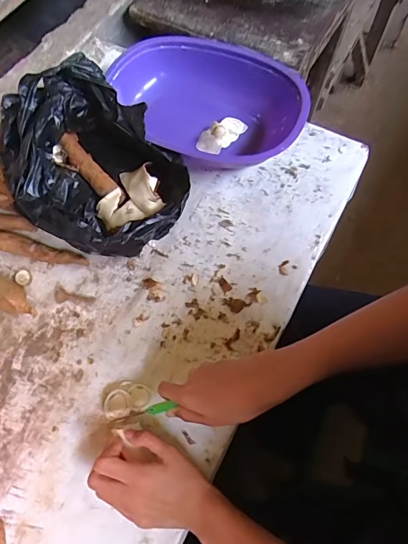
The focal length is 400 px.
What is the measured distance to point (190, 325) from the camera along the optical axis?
513 millimetres

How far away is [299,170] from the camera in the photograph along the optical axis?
0.600 meters

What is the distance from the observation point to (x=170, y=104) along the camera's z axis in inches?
25.24

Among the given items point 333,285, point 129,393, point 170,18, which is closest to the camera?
point 129,393

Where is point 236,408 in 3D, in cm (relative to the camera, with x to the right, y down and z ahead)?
(3.0, 12.8, 39.1)

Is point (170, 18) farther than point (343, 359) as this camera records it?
Yes

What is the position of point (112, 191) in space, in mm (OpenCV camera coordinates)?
(-133, -117, 559)

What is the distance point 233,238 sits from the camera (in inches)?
22.02

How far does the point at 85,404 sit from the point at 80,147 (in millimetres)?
374

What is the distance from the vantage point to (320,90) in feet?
3.395

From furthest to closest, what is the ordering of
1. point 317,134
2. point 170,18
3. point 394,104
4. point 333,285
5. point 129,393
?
point 394,104 > point 333,285 > point 170,18 > point 317,134 > point 129,393

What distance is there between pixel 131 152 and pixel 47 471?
445mm

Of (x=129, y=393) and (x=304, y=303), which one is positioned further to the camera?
(x=304, y=303)

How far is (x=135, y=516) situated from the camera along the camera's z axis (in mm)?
410

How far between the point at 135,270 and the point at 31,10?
1.176 m

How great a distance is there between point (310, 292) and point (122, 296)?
0.275 m

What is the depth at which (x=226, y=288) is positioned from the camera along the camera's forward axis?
53.1 cm

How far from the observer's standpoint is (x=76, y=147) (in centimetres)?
59.0

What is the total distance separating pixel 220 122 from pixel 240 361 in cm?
38.0

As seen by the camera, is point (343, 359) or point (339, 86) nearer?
point (343, 359)

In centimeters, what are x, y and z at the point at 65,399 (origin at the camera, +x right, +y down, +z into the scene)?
(-16.7, 15.2, 48.1)

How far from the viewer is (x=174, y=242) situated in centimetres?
55.5

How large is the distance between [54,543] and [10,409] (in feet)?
0.487
